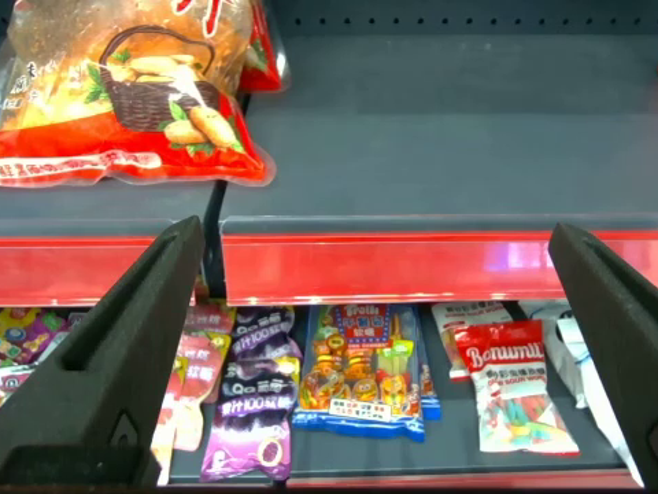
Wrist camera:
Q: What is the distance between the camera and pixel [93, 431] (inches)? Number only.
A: 2.6
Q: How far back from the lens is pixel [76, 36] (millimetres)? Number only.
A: 247
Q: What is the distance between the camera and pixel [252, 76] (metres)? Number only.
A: 0.324
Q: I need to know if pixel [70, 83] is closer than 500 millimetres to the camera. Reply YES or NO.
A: YES
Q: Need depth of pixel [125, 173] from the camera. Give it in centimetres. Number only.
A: 24.9
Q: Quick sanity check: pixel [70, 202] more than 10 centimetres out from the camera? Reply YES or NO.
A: YES
